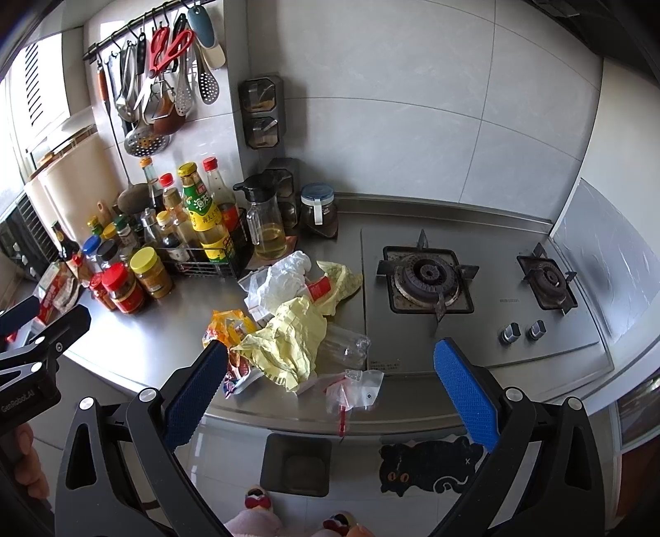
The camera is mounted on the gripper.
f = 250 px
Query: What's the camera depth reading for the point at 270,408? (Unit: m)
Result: 0.364
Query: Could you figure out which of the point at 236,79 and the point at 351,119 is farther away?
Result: point at 351,119
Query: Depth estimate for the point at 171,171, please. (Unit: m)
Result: 0.517
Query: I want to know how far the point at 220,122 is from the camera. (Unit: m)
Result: 0.438
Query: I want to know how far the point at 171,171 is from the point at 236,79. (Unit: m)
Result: 0.281
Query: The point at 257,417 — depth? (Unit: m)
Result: 0.352
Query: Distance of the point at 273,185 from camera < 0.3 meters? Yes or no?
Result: No
